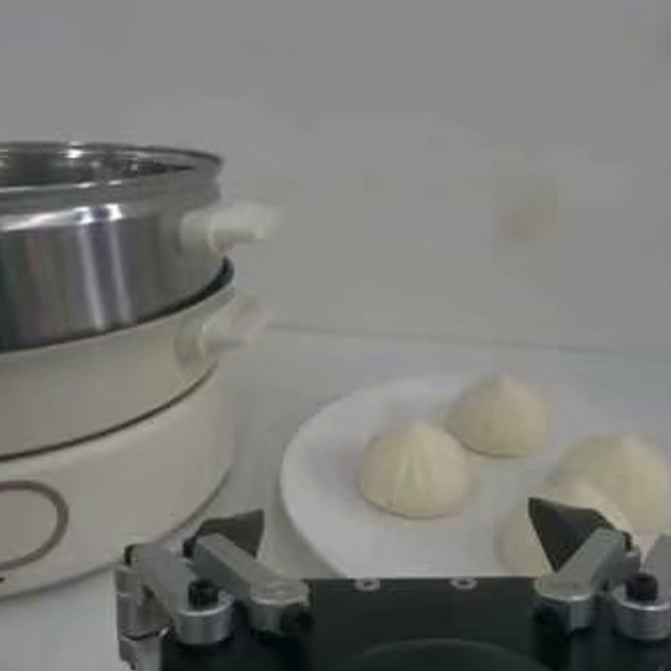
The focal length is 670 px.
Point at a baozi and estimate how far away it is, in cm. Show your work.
Position in the image: (419, 469)
Endpoints: (360, 468), (471, 468)
Span in the image = 471 - 360 = 111 px
Real span ≈ 7.7 cm
Distance from the camera = focal length × real span / span in the image = 670 × 7.7 / 111 = 46.5 cm
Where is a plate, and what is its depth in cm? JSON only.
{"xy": [326, 486], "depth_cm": 46.4}
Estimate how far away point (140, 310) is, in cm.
36.0
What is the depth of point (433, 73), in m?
0.67
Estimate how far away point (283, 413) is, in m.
0.60
